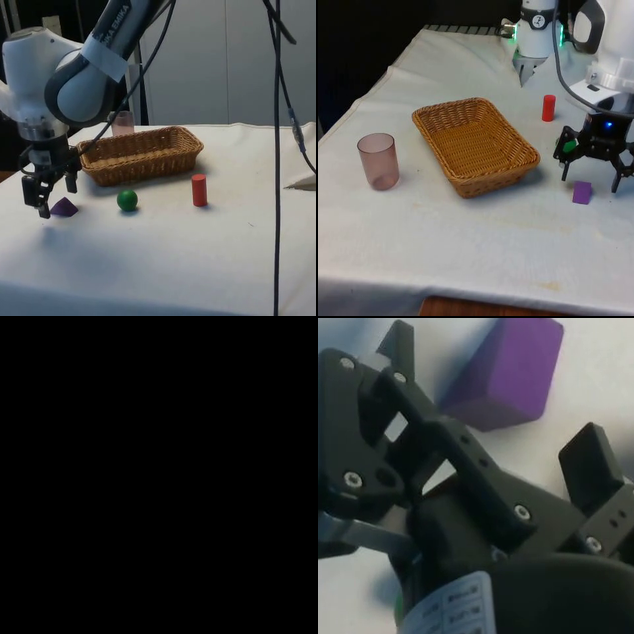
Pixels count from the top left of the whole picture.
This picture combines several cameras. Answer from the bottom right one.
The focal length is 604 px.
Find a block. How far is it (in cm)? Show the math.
Pixel: (506, 368)
Endpoints: (476, 429), (550, 318)
Size in pixels = √((550 − 476)² + (429 − 318)²) = 133 px
True size ≈ 5.5 cm
Depth = focal length × true size ÷ size in pixels = 604 × 5.5 ÷ 133 = 25.0 cm
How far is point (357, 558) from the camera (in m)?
0.316
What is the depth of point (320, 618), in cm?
34.2
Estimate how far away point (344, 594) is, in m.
0.332
